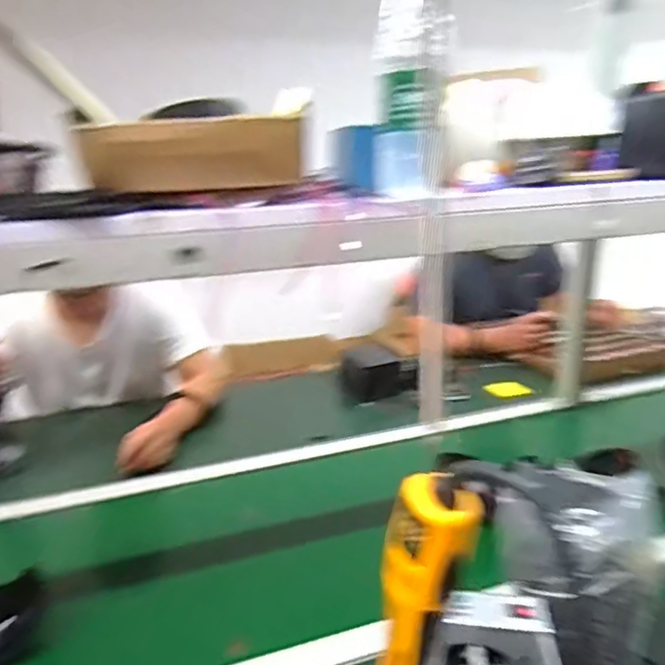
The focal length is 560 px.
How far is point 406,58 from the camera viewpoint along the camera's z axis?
0.549 metres

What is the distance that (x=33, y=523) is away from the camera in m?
0.896

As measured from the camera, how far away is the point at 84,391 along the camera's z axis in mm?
1297

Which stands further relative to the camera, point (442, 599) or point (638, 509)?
point (638, 509)

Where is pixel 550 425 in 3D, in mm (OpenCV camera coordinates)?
(487, 209, 1258)

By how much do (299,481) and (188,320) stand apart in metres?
0.684

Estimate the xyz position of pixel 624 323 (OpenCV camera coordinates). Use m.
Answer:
(0.849, -0.027, 1.644)

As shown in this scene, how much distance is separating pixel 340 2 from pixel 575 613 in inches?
47.78

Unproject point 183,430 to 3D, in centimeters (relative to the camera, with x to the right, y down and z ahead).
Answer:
(-29.4, 19.4, 108.8)

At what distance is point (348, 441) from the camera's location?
3.448 feet

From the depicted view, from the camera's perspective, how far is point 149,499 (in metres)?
0.965

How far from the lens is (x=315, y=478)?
1.016 metres

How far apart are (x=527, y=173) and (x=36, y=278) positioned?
0.508m

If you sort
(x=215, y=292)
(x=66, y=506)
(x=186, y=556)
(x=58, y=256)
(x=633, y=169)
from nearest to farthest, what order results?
(x=58, y=256) → (x=633, y=169) → (x=186, y=556) → (x=66, y=506) → (x=215, y=292)

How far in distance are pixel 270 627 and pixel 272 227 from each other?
1.863 feet

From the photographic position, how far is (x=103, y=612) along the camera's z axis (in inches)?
28.14

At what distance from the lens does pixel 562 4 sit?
105.5 centimetres

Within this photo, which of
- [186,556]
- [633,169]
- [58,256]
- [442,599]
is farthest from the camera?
[186,556]

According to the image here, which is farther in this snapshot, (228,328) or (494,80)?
(228,328)

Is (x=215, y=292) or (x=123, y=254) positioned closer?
(x=123, y=254)

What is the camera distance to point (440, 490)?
0.297m

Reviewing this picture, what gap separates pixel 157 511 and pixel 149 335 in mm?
431

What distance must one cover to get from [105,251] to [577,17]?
1013 mm
